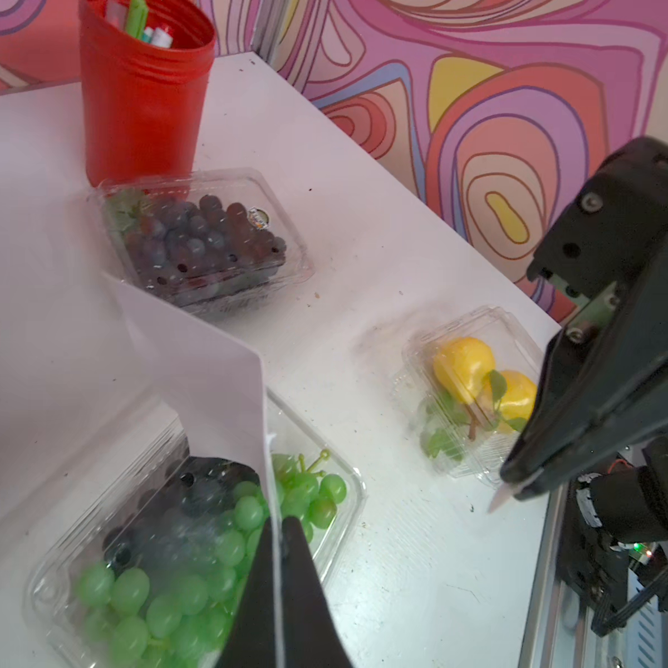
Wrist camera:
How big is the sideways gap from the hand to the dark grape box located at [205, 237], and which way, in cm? Left 6.2 centimeters
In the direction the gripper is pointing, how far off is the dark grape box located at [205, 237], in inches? Approx. 9.9 inches
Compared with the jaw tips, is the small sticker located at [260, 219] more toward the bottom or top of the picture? Top
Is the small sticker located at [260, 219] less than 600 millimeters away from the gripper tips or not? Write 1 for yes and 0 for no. 1
